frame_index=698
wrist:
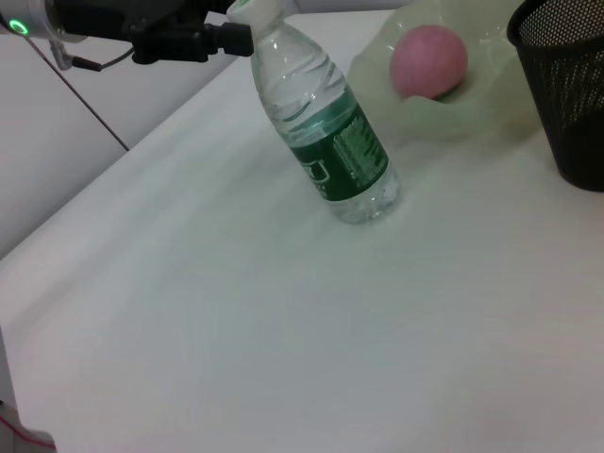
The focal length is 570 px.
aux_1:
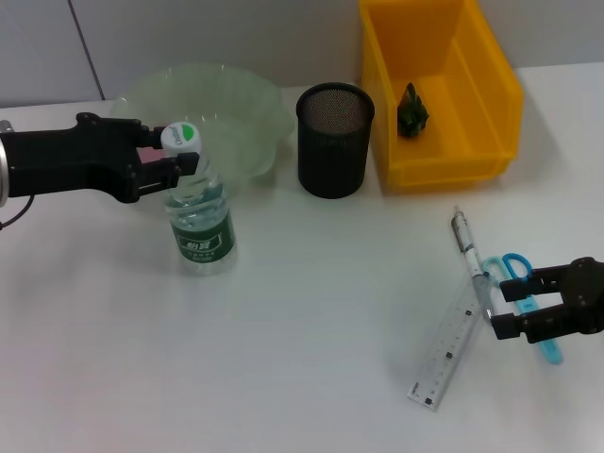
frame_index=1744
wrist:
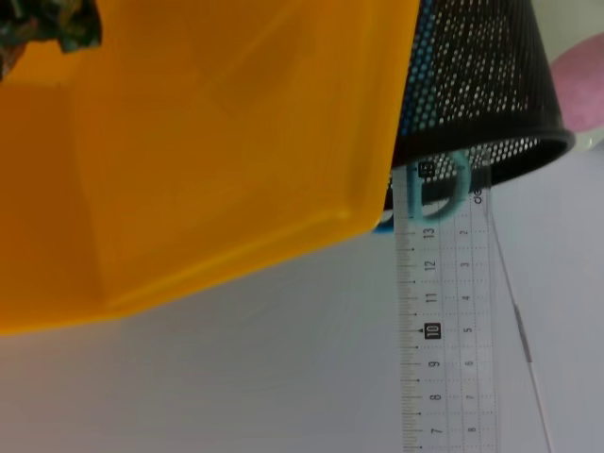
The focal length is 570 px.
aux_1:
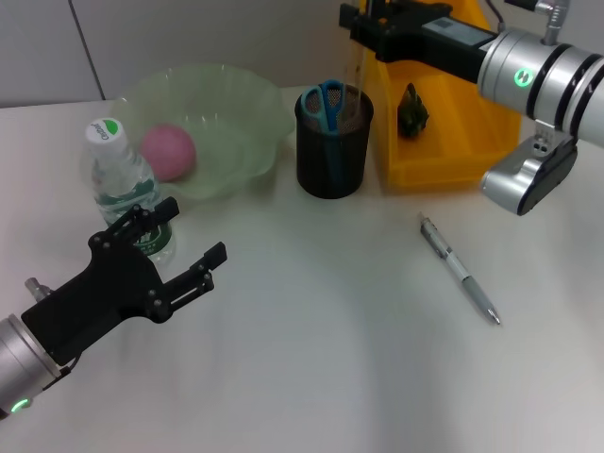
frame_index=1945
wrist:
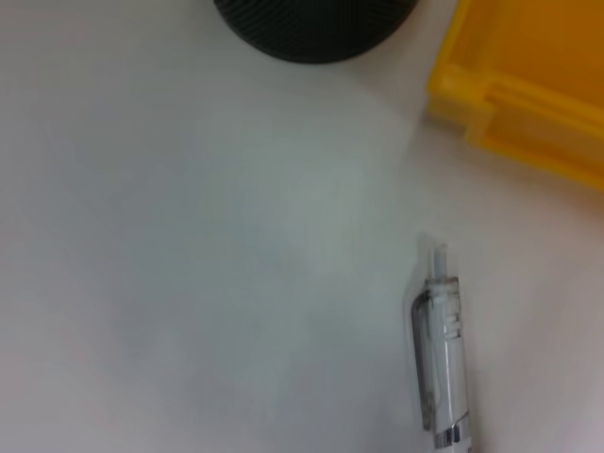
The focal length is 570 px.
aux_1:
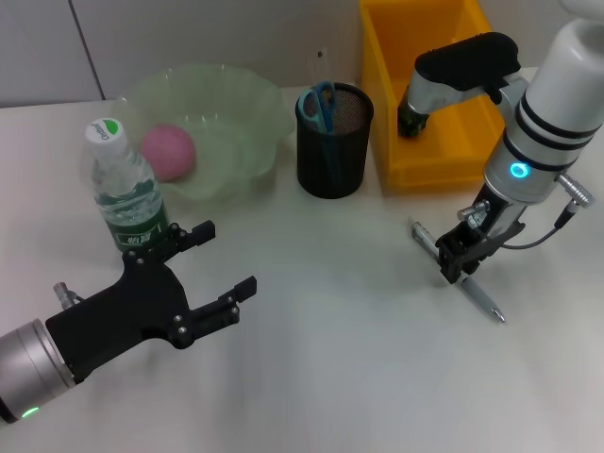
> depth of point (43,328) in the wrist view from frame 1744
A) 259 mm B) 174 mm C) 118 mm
A
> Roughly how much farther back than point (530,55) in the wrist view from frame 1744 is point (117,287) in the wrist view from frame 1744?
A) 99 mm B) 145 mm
A
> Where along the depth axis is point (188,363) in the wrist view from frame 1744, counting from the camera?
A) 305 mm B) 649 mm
A
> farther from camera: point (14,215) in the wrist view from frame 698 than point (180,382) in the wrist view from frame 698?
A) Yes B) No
A
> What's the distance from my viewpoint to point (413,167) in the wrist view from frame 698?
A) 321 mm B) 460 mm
B
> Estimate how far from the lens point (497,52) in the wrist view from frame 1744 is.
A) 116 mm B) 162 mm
B
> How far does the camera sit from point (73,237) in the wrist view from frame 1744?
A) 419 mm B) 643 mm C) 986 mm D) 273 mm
D
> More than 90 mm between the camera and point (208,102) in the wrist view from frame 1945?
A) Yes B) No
A
